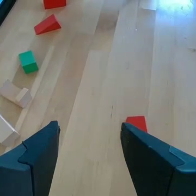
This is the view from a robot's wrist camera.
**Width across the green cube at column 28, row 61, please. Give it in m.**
Approximately 0.032 m.

